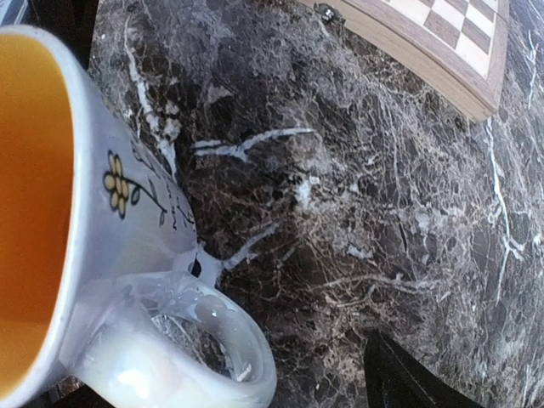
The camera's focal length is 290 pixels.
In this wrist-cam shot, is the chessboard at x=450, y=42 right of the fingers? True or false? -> true
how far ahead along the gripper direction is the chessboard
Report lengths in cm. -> approx. 14.1cm
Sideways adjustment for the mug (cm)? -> left 2.6cm
